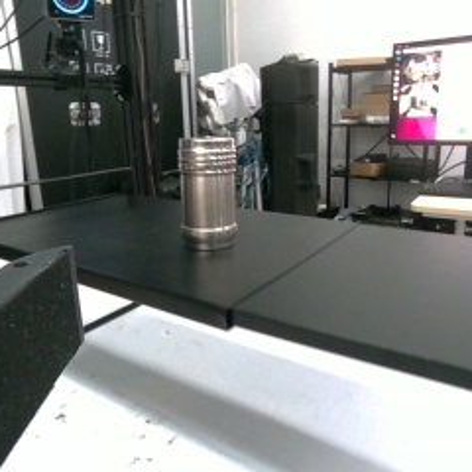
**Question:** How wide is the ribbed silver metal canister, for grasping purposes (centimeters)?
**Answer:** 3.8cm.

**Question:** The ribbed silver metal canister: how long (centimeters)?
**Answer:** 7.7cm.

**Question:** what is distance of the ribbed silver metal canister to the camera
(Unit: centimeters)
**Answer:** 29.3cm.

